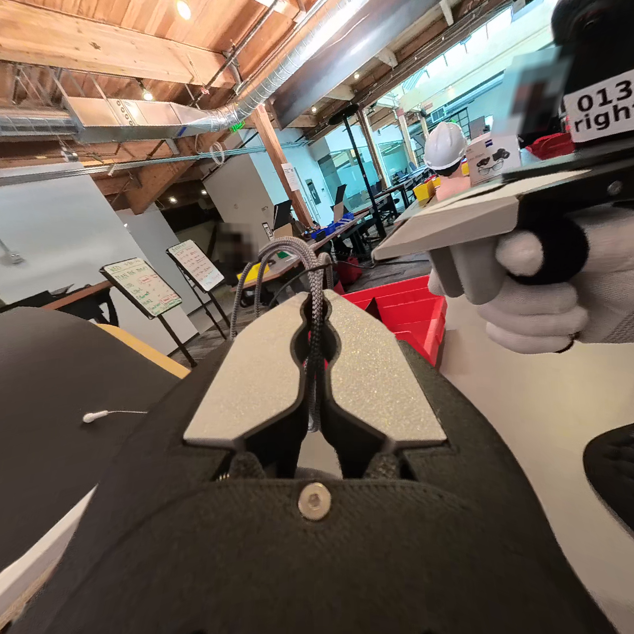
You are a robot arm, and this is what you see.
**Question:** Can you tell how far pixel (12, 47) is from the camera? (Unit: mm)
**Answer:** Depth: 2061 millimetres.

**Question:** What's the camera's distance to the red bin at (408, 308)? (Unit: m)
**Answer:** About 0.601 metres from the camera.

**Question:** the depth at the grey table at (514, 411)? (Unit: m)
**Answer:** The depth is 0.332 metres.

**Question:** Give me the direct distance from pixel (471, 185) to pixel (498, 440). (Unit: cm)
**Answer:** About 181.4 centimetres, straight-line.

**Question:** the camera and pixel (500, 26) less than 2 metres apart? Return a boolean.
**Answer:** false

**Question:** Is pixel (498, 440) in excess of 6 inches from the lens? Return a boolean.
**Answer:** false

